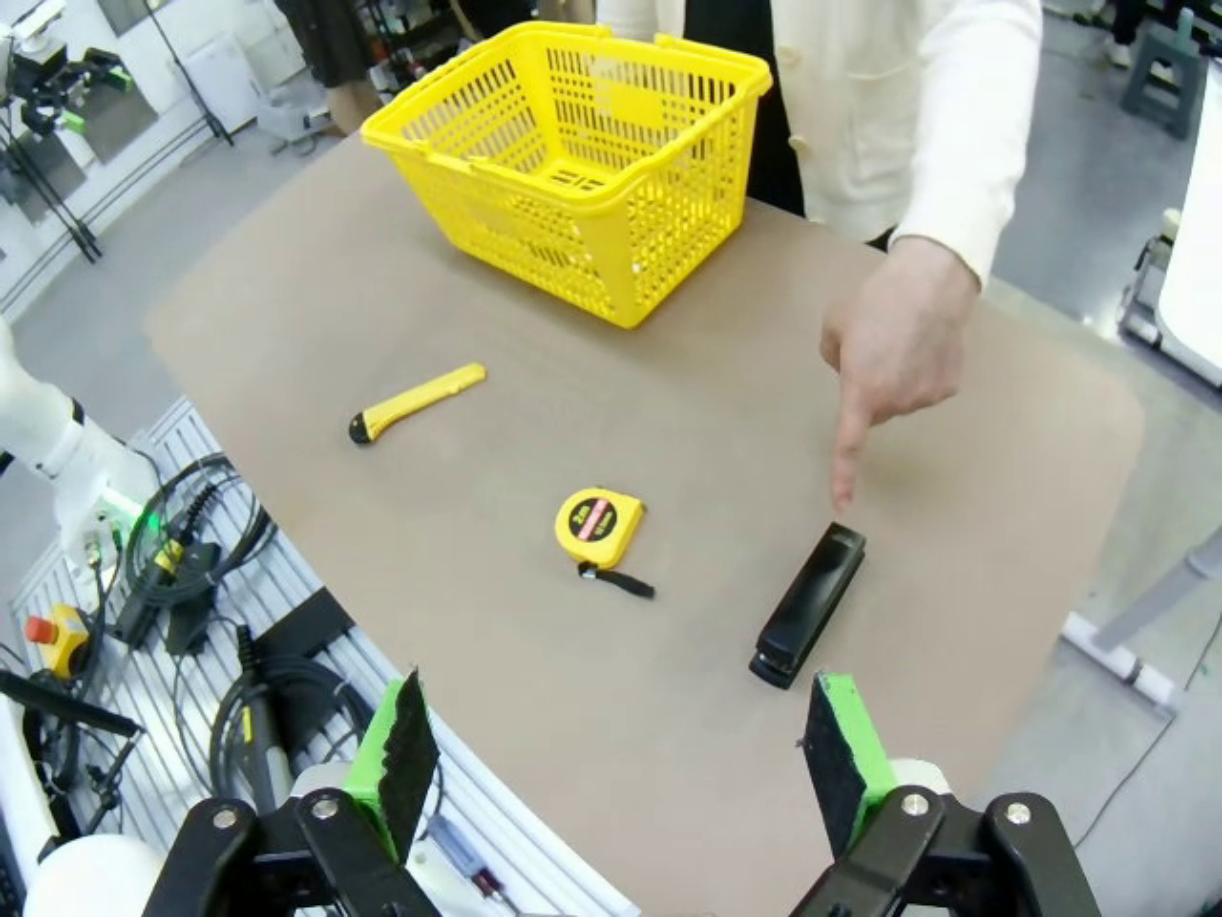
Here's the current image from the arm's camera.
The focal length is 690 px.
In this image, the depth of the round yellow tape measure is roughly 526 millimetres.
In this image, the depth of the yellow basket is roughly 795 millimetres.
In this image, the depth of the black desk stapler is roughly 442 millimetres.
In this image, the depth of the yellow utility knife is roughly 647 millimetres.
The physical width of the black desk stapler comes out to 35 millimetres.
